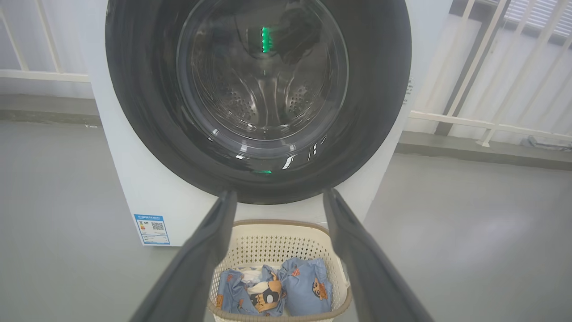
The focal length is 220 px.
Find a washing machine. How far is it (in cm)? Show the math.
Pixel: (251, 88)
Edge pixels: (102, 122), (405, 122)
Apparent span = 405 - 102 = 303 px
True span ≈ 59.1 cm
Depth = focal length * true span / apparent span = 220 * 59.1 / 303 = 42.9 cm
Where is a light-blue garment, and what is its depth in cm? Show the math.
Pixel: (302, 277)
Edge pixels: (285, 290), (327, 280)
Apparent span = sqrt((327 - 285)^2 + (290 - 280)^2) = 43 px
True span ≈ 10.2 cm
Depth = focal length * true span / apparent span = 220 * 10.2 / 43 = 52.2 cm
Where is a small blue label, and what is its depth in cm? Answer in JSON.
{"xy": [152, 227], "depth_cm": 54.5}
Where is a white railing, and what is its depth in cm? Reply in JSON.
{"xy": [82, 78], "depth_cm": 112.2}
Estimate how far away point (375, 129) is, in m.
0.402
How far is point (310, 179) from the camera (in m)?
0.453
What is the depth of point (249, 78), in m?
0.423
